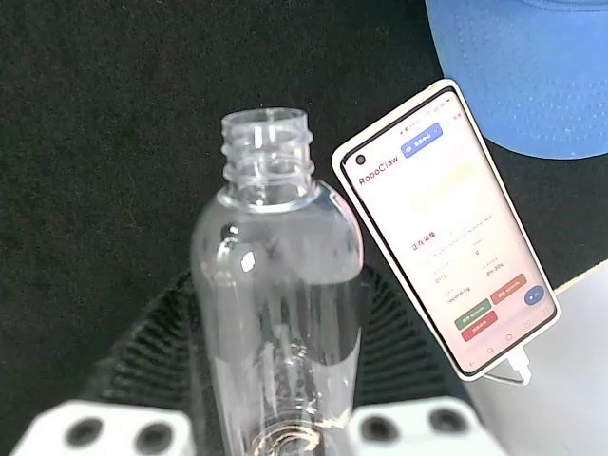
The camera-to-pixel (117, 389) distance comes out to 8.6 centimeters.
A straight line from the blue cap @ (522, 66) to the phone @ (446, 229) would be 8.7 centimeters long.
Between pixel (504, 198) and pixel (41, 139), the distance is 23.2 centimeters.
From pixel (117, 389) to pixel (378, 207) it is 16.3 centimeters.
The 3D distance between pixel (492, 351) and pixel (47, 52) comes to 27.5 centimeters.
